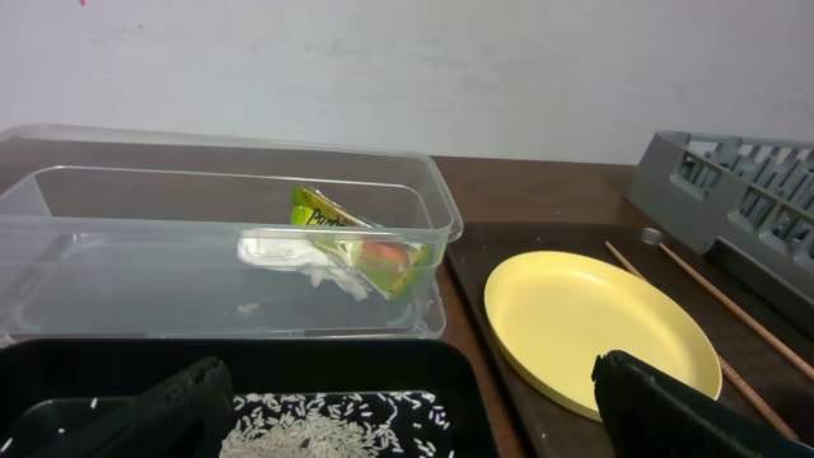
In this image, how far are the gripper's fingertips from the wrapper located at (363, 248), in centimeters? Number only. 17.7
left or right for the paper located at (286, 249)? left
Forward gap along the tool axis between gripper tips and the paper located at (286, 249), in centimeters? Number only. 15.5
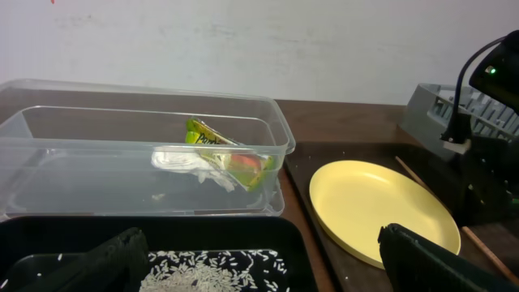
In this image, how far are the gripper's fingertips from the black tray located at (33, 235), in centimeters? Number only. 24.7
